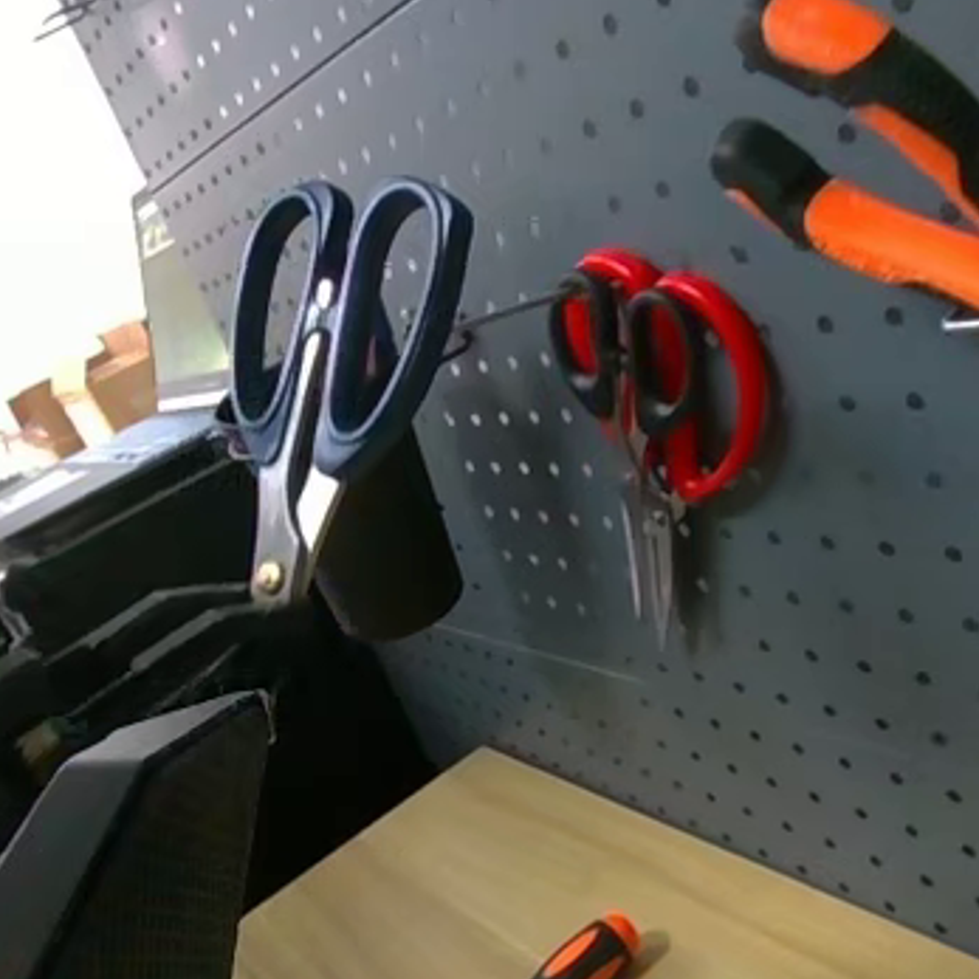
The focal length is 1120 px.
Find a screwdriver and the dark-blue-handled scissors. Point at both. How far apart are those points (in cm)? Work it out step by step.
Screwdriver: at (585, 966), depth ≈ 46.6 cm
Dark-blue-handled scissors: at (323, 416), depth ≈ 28.2 cm
Difference across the image ≈ 20.9 cm
Depth difference = 46.6 − 28.2 = 18.4 cm
Straight-line distance = √(difference across the image² + depth difference²) = √(20.9² + 18.4²) = 27.8 cm
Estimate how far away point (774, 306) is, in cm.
32.4
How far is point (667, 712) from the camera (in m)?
0.508
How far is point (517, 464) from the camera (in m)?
0.489
